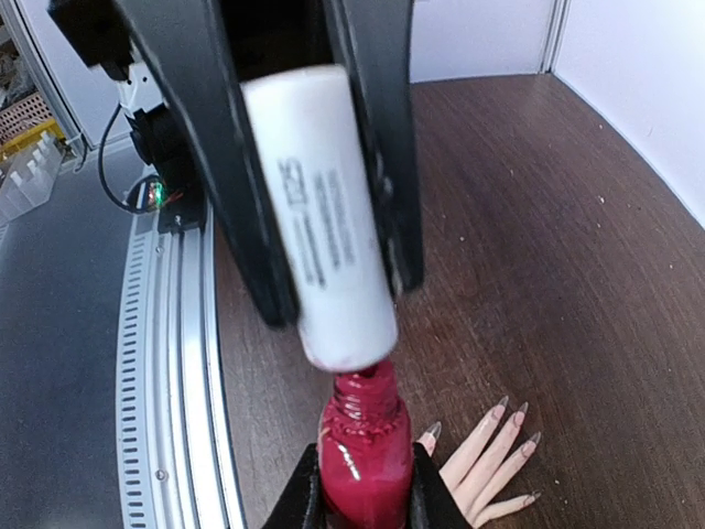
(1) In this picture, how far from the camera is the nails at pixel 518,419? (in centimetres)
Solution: 26.7 centimetres.
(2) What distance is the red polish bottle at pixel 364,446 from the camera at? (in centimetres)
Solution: 6.4 centimetres.
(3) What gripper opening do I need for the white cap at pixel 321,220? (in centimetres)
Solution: 1.3 centimetres.
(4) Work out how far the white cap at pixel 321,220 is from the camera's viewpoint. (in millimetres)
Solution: 50 millimetres.
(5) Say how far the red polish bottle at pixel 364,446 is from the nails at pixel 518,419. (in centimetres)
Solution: 25.9 centimetres.
